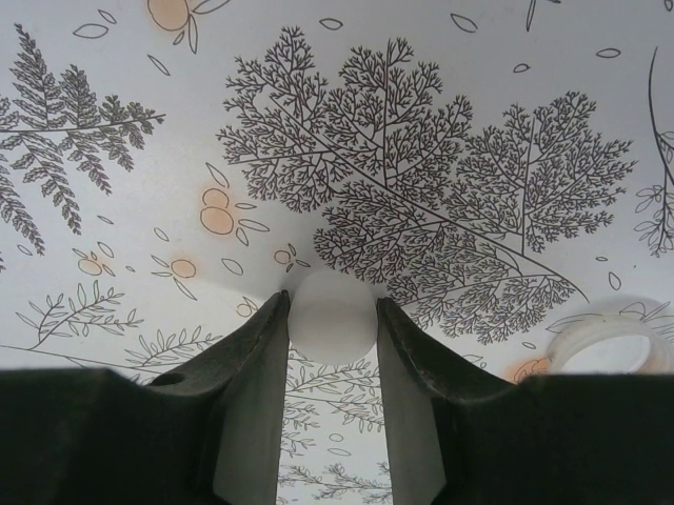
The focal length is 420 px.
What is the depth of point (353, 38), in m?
0.105
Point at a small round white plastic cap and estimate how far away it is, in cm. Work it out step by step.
Position in the image: (333, 310)
Endpoints: (332, 270), (332, 364)
Span in the image = 364 - 270 = 94 px
Actual span ≈ 3.5 cm
Depth = focal length · actual span / span in the image = 420 · 3.5 / 94 = 15.6 cm
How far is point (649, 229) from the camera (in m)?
0.130
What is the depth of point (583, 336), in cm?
15.2
